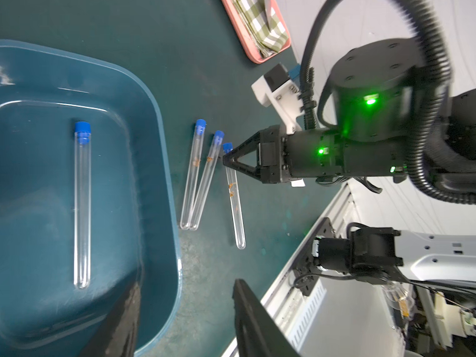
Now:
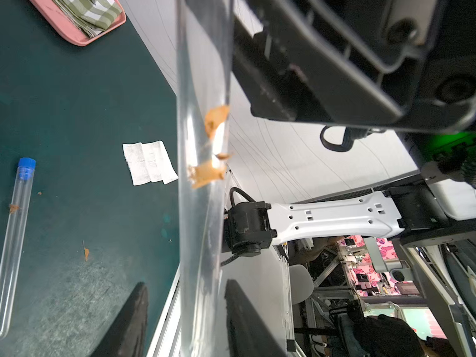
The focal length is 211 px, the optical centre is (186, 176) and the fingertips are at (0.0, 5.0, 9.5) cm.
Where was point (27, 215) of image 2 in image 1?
[214, 167]
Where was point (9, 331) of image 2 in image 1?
[197, 228]
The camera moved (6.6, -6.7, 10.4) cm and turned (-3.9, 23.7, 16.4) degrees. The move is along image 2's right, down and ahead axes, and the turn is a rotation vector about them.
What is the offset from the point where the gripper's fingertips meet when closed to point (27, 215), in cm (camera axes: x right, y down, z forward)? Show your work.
Match in image 1: (214, 167)
Lens distortion: small
With the camera's turn undone = (214, 167) rotated by (3.9, -23.7, -16.4) degrees = (120, 157)
Disparity in x = 120 − 27 = 93 px
Pixels from centre = 120 − 186 = -66 px
Depth = (focal length × move right − pixels from centre × move ahead) ÷ disparity = (211 × 6.6 − (-66) × 10.4) ÷ 93 = (1392.6 − (-686.4)) ÷ 93 = 2079 ÷ 93 = 22.4 cm
Right of the camera ≈ -17.0 cm
Down from the camera ≈ 3.9 cm
From the fingertips = (right, down, depth) − fingertips = (-17.0, 3.9, 22.4) − (0.0, 5.0, 9.5) = (-17.0, -1.1, 12.9) cm
Between the fingers? no
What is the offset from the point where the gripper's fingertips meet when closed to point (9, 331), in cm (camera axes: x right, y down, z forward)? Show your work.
Match in image 1: (197, 228)
Lens distortion: small
With the camera's turn undone = (197, 228) rotated by (3.9, -23.7, -16.4) degrees = (121, 223)
Disparity in x = 121 − 9 = 112 px
Pixels from centre = 121 − 186 = -65 px
Depth = (focal length × move right − pixels from centre × move ahead) ÷ disparity = (211 × 6.6 − (-65) × 10.4) ÷ 112 = (1392.6 − (-676)) ÷ 112 = 2068.6 ÷ 112 = 18.5 cm
Right of the camera ≈ -15.6 cm
Down from the camera ≈ 12.9 cm
From the fingertips = (right, down, depth) − fingertips = (-15.6, 12.9, 18.5) − (0.0, 5.0, 9.5) = (-15.6, 7.9, 9.0) cm
Between the fingers? no
